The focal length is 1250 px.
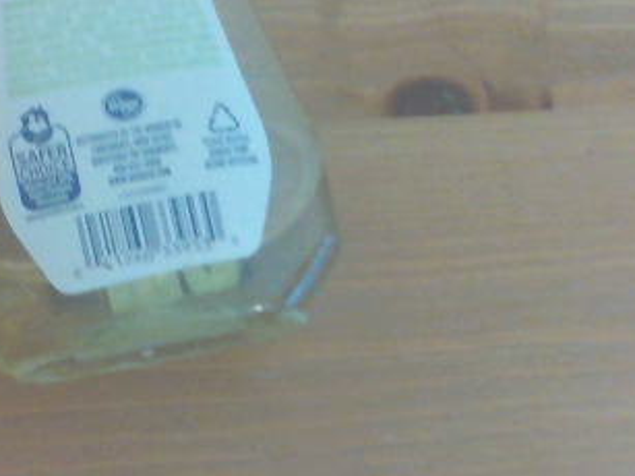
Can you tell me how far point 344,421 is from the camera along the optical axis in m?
0.256

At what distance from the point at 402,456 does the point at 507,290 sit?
4.2 cm

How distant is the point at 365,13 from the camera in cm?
27.6

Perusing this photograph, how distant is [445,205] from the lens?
0.885 feet

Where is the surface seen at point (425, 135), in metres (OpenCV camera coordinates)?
(0.023, -0.022, 0.272)

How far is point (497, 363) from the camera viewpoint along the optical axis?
26.4cm

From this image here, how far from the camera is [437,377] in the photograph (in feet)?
0.858

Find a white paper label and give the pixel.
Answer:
(116,90)

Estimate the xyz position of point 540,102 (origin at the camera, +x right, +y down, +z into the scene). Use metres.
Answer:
(0.049, -0.030, 0.278)

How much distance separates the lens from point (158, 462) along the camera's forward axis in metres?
0.248

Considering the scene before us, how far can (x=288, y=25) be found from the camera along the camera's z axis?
0.273 meters

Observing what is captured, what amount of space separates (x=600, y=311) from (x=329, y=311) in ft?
0.194

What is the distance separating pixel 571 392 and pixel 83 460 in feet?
0.338

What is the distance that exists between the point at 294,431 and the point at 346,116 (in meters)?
0.068

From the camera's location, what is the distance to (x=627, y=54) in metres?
0.284
